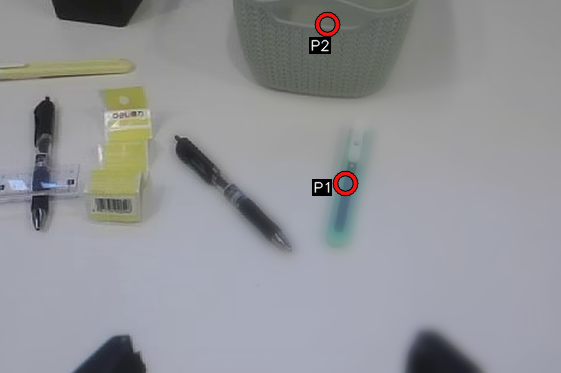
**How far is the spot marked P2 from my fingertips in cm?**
37.9 centimeters

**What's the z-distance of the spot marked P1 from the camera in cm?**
44.4 centimeters

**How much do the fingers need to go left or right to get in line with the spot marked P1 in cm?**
right: 6.3 centimeters

